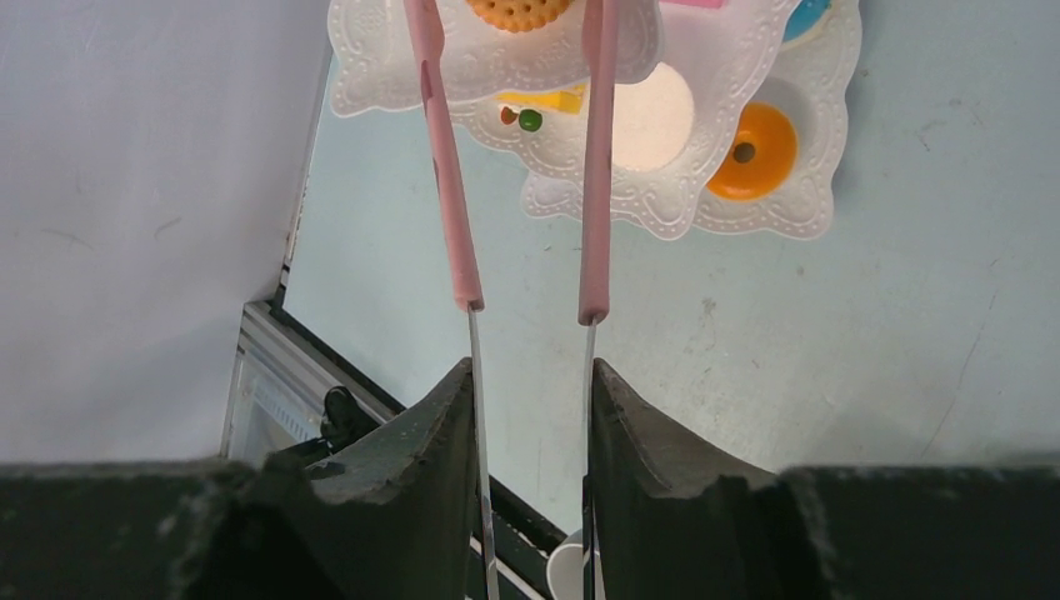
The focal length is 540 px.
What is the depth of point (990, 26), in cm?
31.4
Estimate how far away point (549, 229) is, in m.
0.489
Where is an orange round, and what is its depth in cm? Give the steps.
Location: (753, 174)
Edges: (737, 201), (781, 112)
Size in the image = sqrt((781 - 737)^2 + (201 - 112)^2) = 99 px
Actual size ≈ 6.2 cm
Distance = focal length * actual size / size in the image = 540 * 6.2 / 99 = 33.8 cm
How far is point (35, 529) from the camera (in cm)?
3.2
